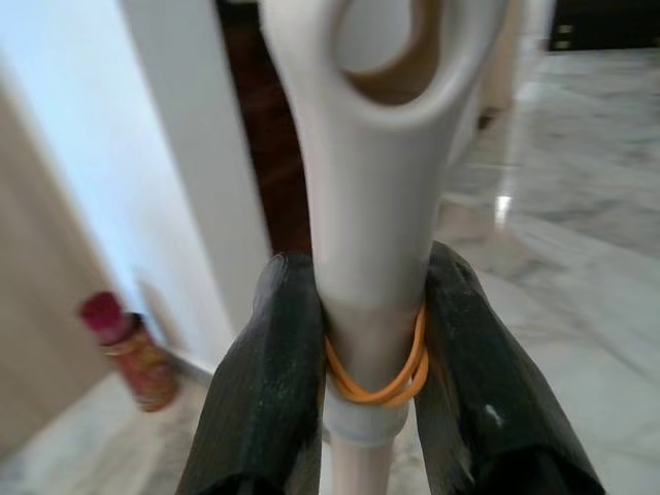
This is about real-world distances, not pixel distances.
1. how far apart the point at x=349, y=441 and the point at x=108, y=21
Roughly 0.613m.
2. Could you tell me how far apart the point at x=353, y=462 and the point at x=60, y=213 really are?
Roughly 0.980m.
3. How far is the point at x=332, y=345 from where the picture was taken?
Roughly 0.078m.
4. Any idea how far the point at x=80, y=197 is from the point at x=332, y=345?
Roughly 0.925m.
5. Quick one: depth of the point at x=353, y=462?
Roughly 0.110m.
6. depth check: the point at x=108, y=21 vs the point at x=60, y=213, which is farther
The point at x=60, y=213.
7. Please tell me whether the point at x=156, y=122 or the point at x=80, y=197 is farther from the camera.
The point at x=80, y=197.
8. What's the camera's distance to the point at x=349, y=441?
Roughly 0.101m.
